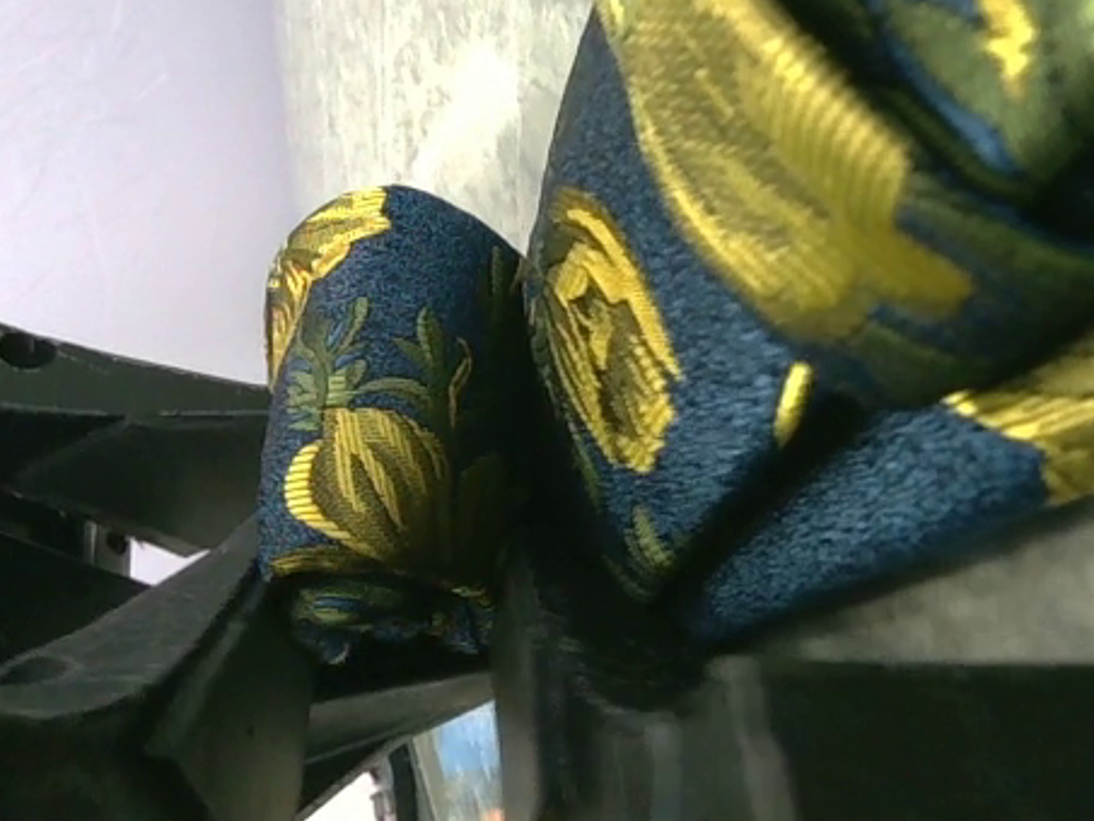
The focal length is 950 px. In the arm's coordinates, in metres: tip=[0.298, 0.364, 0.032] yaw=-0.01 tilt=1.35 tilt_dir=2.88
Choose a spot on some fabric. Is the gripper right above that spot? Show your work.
Fabric: at (848, 300)
Where the gripper would land: (408, 497)
Error right in the image ≈ 0.068 m
Error up in the image ≈ 0.075 m
Image right, in the arm's axes = (cos(yaw), sin(yaw)) = (cos(-0.01), sin(-0.01)) = (1.000, -0.010)
Image up, in the arm's axes = (-sin(yaw), cos(yaw)) = (0.010, 1.000)
Move = error right * image right + error up * image up = 0.068 * (1.000, -0.010) + 0.075 * (0.010, 1.000) = (0.069, 0.074) m
New position = tip + move = (0.298, 0.364) + (0.069, 0.074) = (0.367, 0.438) m
Distance to move = sqrt(0.069^2 + 0.074^2) = 0.101 m
Lined up (within 0.02 m)? 0.101 >= 0.02, so no
